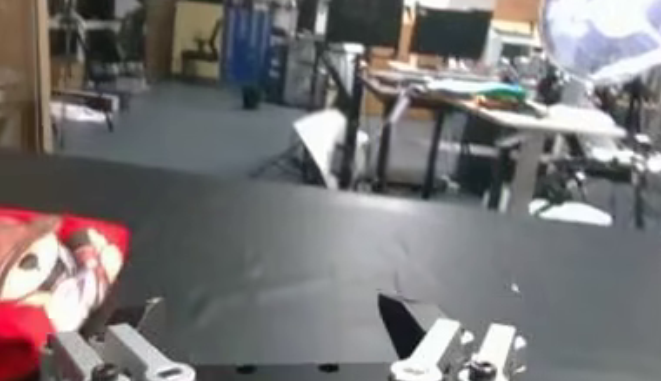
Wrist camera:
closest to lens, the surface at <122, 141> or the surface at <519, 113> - the surface at <519, 113>
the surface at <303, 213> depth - 0.66 m
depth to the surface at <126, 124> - 4.77 m
